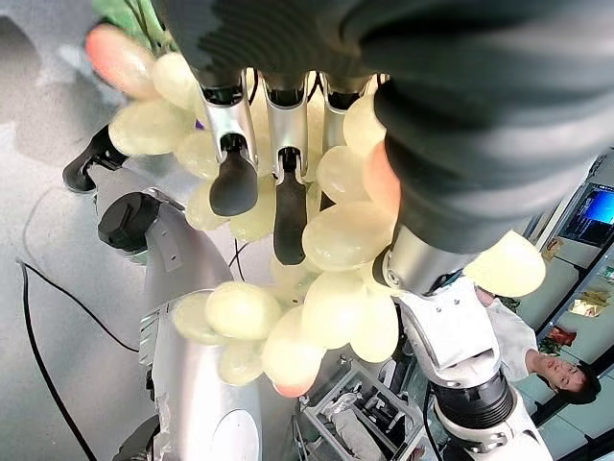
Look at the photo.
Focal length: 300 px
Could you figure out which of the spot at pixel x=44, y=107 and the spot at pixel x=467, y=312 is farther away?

The spot at pixel x=44, y=107.

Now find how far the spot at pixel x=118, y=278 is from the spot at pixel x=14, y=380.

36.1 centimetres.

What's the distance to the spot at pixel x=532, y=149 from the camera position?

4.9 centimetres.

